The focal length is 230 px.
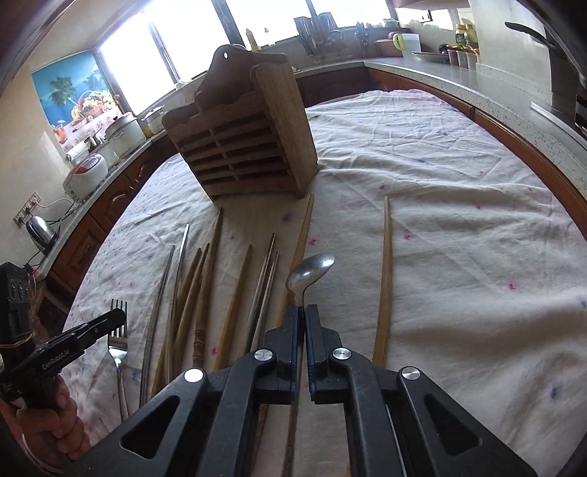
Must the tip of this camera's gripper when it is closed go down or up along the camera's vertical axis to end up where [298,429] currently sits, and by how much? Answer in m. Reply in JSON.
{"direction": "down", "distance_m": 0.062}

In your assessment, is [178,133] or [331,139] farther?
[331,139]

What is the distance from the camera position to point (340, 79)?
99.9cm

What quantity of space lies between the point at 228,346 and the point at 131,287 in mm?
192

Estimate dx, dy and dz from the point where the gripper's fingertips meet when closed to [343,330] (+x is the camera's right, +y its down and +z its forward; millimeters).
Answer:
(27, 12, 2)

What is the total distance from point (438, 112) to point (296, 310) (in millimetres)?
431

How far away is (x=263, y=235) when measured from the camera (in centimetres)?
21.1

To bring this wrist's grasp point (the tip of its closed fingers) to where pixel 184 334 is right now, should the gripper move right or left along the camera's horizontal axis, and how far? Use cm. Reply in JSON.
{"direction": "left", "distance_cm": 9.5}

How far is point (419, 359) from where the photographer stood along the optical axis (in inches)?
4.03

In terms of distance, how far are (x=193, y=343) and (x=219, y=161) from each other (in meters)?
0.187

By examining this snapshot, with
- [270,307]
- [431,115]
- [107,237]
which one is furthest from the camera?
[107,237]

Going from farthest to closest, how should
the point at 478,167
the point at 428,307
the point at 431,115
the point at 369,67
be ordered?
the point at 369,67 > the point at 431,115 > the point at 478,167 > the point at 428,307

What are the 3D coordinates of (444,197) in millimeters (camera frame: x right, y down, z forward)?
(132, -49, 169)

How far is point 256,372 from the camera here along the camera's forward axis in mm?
69

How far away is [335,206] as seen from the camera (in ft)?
0.675

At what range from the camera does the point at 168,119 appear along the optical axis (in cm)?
20.1

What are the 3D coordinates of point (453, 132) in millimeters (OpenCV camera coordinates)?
(231, -177, 242)

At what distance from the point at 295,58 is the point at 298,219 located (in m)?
1.786

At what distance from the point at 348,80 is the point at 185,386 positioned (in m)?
1.428

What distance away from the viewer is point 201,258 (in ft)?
0.700

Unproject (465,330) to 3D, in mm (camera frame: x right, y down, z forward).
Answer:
(99, 46, 101)

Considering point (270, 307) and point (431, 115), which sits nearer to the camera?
point (270, 307)

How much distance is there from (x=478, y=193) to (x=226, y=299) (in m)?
0.249

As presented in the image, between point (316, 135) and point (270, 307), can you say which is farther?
point (316, 135)

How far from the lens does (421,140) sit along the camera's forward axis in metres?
0.244

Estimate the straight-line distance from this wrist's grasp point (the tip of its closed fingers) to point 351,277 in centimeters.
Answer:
4.7

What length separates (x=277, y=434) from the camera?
0.319 ft
